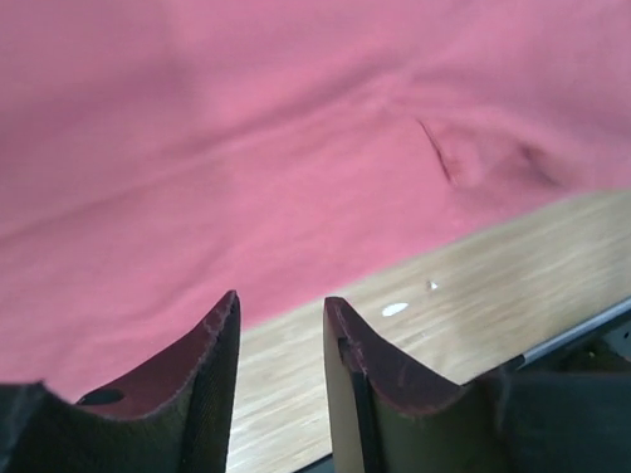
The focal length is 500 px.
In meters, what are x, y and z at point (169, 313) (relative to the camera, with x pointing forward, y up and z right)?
(0.243, -0.039, -0.073)

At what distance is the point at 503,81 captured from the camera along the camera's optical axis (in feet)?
0.91

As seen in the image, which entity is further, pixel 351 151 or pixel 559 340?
pixel 559 340

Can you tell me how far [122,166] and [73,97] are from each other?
0.03m

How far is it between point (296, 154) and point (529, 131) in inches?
5.54

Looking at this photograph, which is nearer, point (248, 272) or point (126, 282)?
point (126, 282)

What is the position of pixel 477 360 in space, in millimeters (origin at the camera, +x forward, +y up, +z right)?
(372, -93, 121)

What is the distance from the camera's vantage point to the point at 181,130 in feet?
0.71

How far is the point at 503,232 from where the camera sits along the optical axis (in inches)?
13.20

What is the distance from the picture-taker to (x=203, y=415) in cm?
7.5

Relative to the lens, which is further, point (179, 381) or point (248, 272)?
point (248, 272)

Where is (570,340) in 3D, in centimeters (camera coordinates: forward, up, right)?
(41.3, -8.6, 21.1)

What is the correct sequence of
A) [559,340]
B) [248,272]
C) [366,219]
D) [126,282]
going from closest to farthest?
1. [126,282]
2. [248,272]
3. [366,219]
4. [559,340]

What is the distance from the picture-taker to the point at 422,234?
0.973 feet

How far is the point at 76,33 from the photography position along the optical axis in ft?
0.61

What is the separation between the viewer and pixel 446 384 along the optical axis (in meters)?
0.08

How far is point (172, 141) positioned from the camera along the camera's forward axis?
8.49 inches

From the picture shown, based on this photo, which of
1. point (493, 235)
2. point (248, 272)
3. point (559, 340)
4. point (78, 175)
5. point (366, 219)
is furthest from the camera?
point (559, 340)

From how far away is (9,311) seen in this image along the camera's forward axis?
0.21 m

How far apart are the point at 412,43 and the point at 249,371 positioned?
0.20m

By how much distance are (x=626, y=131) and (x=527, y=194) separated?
7.4 centimetres

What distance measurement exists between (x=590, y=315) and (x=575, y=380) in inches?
17.34

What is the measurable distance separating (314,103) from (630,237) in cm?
30.9
